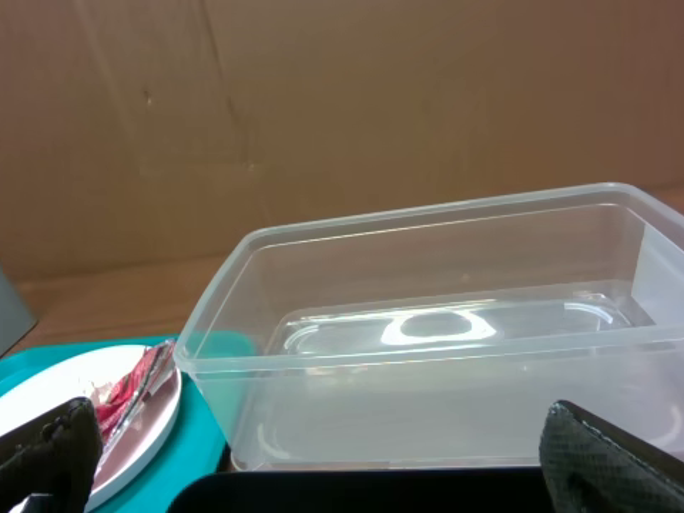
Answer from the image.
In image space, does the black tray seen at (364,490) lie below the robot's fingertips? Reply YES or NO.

YES

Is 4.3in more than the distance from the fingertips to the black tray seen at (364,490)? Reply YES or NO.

NO

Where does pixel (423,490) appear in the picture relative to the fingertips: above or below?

below

